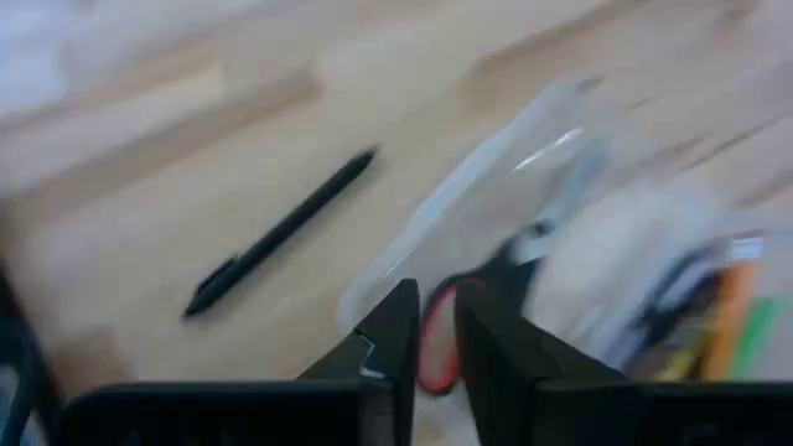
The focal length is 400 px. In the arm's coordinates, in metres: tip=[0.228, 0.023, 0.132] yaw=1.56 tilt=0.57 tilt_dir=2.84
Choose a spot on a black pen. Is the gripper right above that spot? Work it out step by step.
Black pen: pixel (236, 268)
Spot straight below the gripper: (376, 302)
Offset right in the picture: about -0.083 m
Offset up in the picture: about 0.020 m
Picture right, in the arm's axes = (cos(yaw), sin(yaw)) = (cos(1.56), sin(1.56)) = (0.011, 1.000)
Picture up, in the arm's axes = (-sin(yaw), cos(yaw)) = (-1.000, 0.011)
Move = offset right * picture right + offset up * picture up = -0.083 * (0.011, 1.000) + 0.020 * (-1.000, 0.011) = (-0.021, -0.083) m
New position = tip + move = (0.228, 0.023) + (-0.021, -0.083) = (0.207, -0.060) m
Length of the move = sqrt((-0.021)^2 + (-0.083)^2) = 0.086 m
Lined up (within 0.02 m)? 0.086 >= 0.02, so no
